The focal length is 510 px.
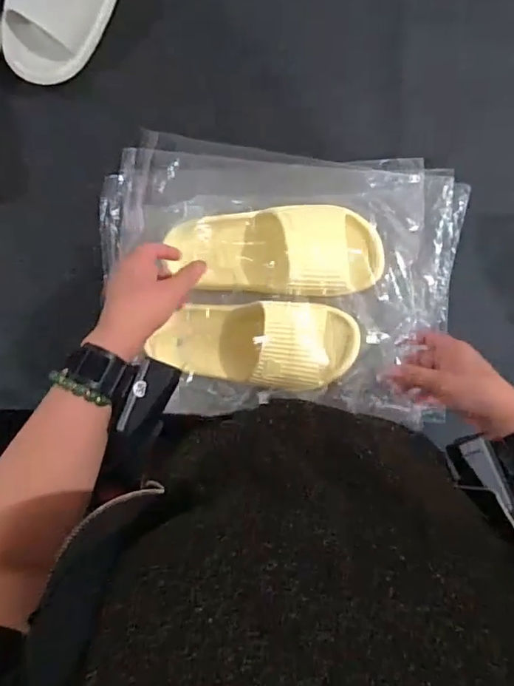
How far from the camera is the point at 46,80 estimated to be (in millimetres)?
609

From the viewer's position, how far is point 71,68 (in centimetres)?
60.9

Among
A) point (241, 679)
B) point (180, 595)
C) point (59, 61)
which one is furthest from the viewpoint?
point (59, 61)

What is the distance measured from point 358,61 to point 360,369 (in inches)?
14.75

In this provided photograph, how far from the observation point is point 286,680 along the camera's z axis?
204 mm

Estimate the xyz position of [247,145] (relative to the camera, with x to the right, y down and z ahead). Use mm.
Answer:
(-13, -248, 642)

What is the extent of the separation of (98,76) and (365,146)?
1.095 feet

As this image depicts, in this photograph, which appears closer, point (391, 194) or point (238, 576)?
point (238, 576)

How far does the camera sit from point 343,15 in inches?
24.08

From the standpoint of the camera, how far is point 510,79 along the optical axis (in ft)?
1.97

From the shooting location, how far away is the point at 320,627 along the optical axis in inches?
8.78

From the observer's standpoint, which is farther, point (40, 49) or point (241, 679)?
point (40, 49)

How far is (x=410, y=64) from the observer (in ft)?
1.98

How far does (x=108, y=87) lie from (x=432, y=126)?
39.4 cm

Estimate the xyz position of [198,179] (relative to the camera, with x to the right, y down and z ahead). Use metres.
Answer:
(-0.070, -0.196, 0.611)

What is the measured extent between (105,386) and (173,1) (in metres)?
0.48

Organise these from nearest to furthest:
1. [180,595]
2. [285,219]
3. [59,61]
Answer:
[180,595]
[285,219]
[59,61]

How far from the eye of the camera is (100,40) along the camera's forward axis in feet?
2.01

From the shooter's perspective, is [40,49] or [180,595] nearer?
[180,595]

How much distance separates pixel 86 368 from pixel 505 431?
0.38 meters

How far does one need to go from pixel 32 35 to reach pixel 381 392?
58.0 centimetres

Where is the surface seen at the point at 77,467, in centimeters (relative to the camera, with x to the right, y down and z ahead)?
(-15.4, 10.7, 43.7)

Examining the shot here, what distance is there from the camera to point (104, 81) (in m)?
0.62
